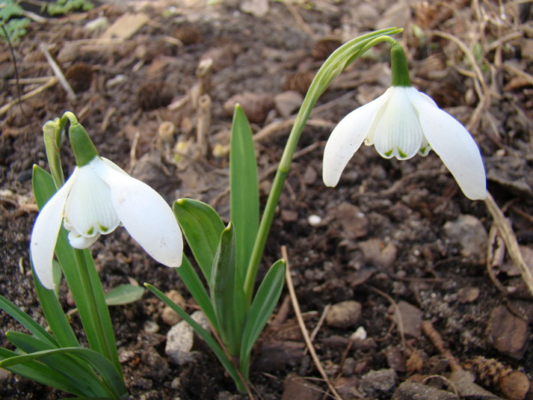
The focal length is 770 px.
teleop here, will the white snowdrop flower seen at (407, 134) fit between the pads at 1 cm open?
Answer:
No
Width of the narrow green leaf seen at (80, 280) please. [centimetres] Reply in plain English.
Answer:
The narrow green leaf seen at (80, 280) measures 0.7 cm across.
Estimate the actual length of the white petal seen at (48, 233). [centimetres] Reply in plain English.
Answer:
Measured along its longest side, the white petal seen at (48, 233) is about 2.2 cm.
